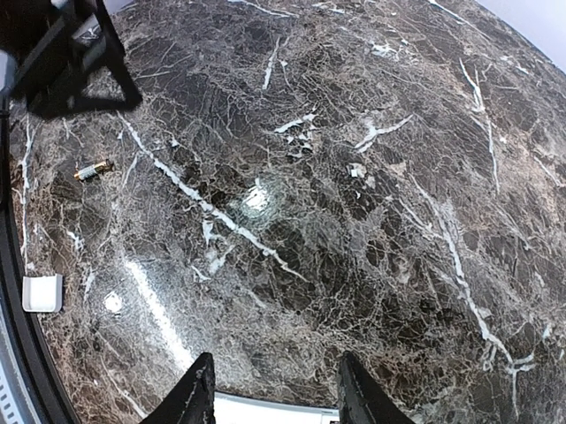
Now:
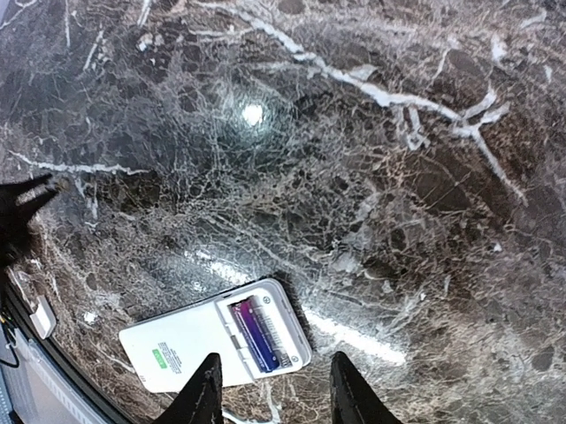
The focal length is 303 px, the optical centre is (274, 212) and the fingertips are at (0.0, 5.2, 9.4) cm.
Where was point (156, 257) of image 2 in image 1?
[268, 350]
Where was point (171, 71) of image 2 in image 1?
[370, 218]
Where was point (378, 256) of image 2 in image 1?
[435, 422]
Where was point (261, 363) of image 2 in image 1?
out of view
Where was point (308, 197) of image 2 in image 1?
[418, 371]
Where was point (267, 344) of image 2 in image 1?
out of view
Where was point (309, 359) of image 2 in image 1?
out of view
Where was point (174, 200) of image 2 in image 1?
[319, 319]
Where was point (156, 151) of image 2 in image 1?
[324, 271]
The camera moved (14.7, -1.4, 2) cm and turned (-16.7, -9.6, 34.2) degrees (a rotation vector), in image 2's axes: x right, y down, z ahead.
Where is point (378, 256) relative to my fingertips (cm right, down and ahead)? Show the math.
In image 1: (435, 422)
Lens distortion: too large to triangulate
Depth by eye ≈ 14.2 cm
Right of the camera ≈ 5.1 cm
Down from the camera ≈ 2.2 cm
Offset = (right, down, depth) - fingertips = (5.1, 2.2, 14.2) - (0.0, 5.2, 9.4) = (5.1, -3.0, 4.8) cm
Would closing now pinch that exact spot? no
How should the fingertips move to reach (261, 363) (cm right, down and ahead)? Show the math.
In image 1: out of view, so can't triangulate
Depth by eye ≈ 15.5 cm
Right of the camera ≈ -0.7 cm
Down from the camera ≈ 8.4 cm
Offset = (right, down, depth) - fingertips = (-0.7, 8.4, 15.5) - (0.0, 5.2, 9.4) = (-0.7, 3.2, 6.1) cm
Would closing now pinch that exact spot? no
